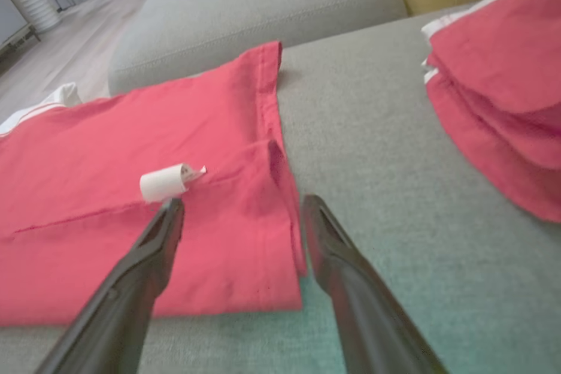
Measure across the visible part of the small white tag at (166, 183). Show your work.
Actual size: about 3.7 cm
Edges: (141, 191), (205, 172)
Size in the image = sqrt((205 - 141)^2 + (191 - 172)^2) = 67 px
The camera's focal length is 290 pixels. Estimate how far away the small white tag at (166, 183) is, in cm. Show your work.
Depth = focal length * actual size / size in the image = 290 * 3.7 / 67 = 16.0 cm
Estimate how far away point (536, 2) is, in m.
0.156
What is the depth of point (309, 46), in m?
0.310
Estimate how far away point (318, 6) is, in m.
0.455
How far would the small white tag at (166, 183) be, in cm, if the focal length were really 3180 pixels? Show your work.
Depth = focal length * actual size / size in the image = 3180 * 3.7 / 67 = 175.6 cm
